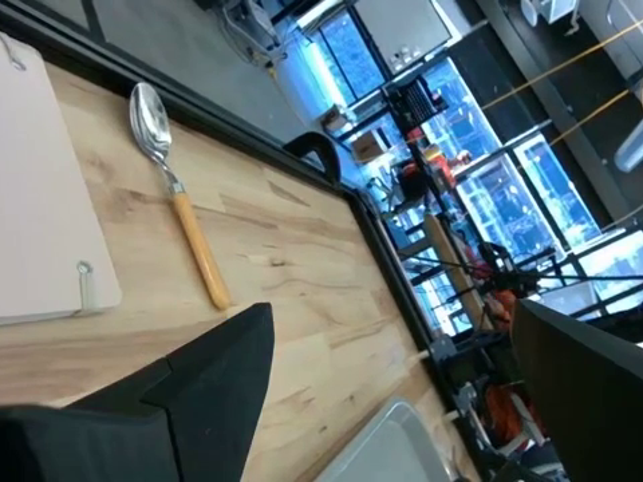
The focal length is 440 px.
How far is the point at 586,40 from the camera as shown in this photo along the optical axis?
13.038 ft

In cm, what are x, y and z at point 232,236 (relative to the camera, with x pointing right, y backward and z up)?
(-8.1, -40.4, 0.4)

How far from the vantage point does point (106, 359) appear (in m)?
0.236

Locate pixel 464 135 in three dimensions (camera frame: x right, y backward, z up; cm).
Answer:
(143.4, -426.7, 105.6)

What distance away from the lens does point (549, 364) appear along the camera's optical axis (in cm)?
8.4

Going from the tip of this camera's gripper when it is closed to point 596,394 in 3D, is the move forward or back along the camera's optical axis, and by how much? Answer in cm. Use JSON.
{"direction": "back", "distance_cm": 3.8}

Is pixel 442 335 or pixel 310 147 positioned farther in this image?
pixel 442 335

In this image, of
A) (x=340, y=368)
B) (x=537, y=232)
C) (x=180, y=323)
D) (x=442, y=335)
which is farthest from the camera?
(x=537, y=232)

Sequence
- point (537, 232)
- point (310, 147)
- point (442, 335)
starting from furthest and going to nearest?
point (537, 232) → point (442, 335) → point (310, 147)

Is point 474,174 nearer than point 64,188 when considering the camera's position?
No

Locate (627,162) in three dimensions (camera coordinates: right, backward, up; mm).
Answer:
(2791, -3742, 717)

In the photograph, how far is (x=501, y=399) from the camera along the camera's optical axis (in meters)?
0.749

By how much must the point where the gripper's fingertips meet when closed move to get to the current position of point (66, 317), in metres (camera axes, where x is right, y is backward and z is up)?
(-0.147, -0.120, -0.019)

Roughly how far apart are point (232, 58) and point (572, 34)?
10.566 ft

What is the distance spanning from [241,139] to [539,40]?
4.636 meters

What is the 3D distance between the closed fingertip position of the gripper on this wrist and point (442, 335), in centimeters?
80.2

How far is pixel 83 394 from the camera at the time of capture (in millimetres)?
216

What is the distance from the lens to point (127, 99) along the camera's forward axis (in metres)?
0.370

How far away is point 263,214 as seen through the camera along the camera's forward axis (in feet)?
1.583

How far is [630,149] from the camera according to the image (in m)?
3.589

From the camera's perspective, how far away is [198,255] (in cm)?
34.0

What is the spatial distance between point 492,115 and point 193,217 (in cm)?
444.3

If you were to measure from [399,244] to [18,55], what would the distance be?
8.784 feet

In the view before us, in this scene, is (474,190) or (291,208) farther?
(474,190)

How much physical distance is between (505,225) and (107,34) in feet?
11.736

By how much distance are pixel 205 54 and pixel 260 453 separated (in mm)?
3166

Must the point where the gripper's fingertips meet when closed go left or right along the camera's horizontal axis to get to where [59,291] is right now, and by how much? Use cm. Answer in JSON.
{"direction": "left", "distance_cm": 14.7}
